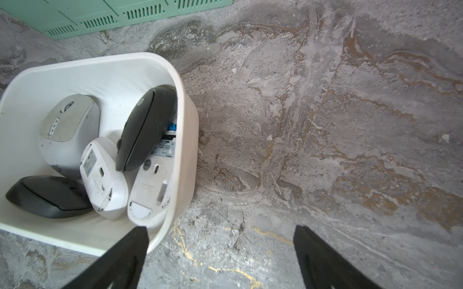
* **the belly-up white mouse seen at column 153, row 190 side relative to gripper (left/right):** Left
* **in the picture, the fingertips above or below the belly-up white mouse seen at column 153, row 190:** Below
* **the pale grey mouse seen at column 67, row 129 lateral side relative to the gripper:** Left
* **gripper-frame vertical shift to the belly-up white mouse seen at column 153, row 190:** 2.0 centimetres down
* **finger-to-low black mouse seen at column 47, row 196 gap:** 20.1 centimetres
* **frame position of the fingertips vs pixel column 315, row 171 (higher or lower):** Lower
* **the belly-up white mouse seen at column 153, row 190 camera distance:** 15.6 centimetres
